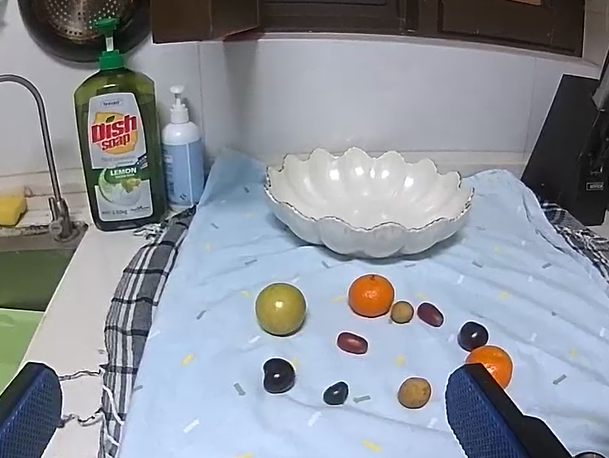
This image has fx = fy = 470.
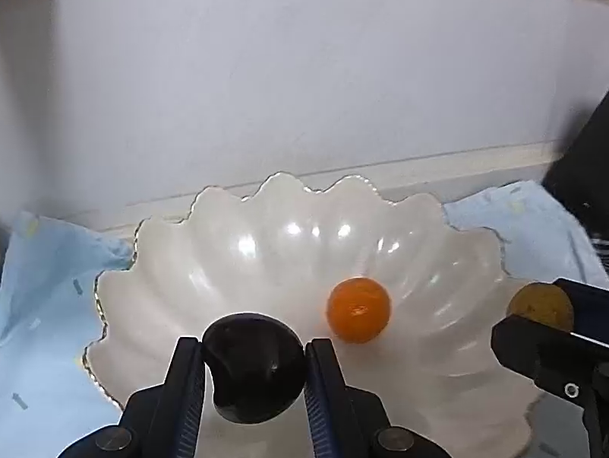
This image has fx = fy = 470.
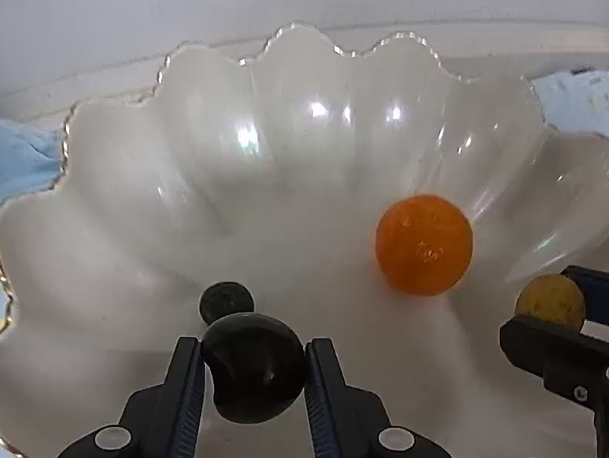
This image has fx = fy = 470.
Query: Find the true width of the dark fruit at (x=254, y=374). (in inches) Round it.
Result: I'd estimate 1in.
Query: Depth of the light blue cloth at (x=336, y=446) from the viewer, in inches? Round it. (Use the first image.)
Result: Estimated at 12in.
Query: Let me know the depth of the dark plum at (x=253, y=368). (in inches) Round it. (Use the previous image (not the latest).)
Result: About 4in from the camera.
